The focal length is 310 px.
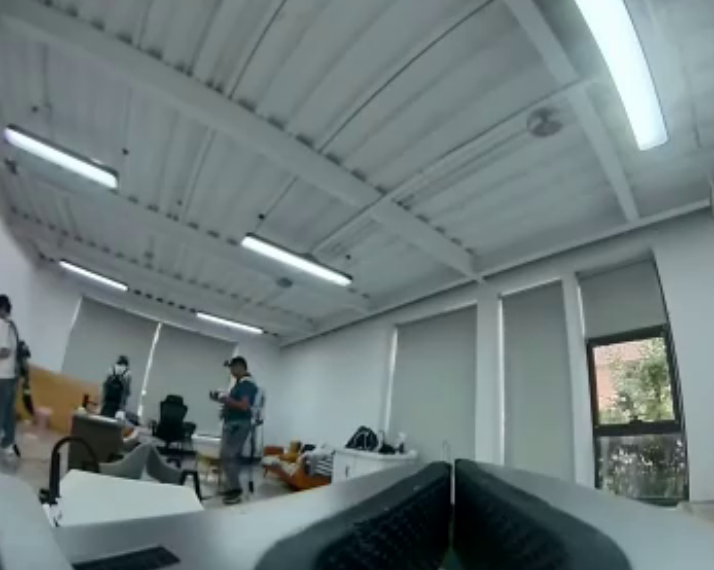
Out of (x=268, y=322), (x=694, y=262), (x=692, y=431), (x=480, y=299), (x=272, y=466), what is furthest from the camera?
(x=268, y=322)

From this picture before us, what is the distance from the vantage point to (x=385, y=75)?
71.24 inches

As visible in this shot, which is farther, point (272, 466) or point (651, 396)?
point (272, 466)

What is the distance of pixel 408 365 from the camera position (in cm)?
444.5

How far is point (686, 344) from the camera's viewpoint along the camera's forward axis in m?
1.51

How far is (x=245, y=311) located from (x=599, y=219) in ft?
18.73

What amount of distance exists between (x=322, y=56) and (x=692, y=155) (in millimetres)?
2820

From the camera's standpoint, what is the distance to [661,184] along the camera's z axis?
176.7 cm

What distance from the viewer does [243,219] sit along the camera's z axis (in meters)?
3.60

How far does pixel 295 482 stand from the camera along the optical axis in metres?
4.43

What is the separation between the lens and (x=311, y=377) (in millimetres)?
6343

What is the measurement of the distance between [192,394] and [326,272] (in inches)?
188.91

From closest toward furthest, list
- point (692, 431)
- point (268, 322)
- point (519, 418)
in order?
point (692, 431) < point (519, 418) < point (268, 322)

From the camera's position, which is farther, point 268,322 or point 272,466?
point 268,322

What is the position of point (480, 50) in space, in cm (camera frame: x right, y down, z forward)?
(62.6, -139.7, 149.0)

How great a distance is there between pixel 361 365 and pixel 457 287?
215.3 centimetres

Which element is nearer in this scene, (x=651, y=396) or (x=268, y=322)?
(x=651, y=396)

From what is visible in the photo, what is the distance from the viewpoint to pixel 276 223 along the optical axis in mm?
3571

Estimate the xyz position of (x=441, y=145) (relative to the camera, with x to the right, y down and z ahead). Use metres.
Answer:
(0.593, -1.077, 2.205)

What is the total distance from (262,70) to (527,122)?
173.0 cm

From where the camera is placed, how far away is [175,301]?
5.85 meters

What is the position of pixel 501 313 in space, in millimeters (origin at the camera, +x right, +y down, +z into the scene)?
(1694, 338, 3397)

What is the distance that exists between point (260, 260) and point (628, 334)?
436.2 centimetres
